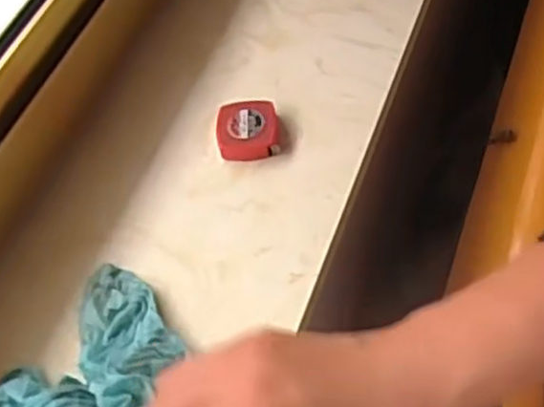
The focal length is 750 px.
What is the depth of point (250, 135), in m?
0.56
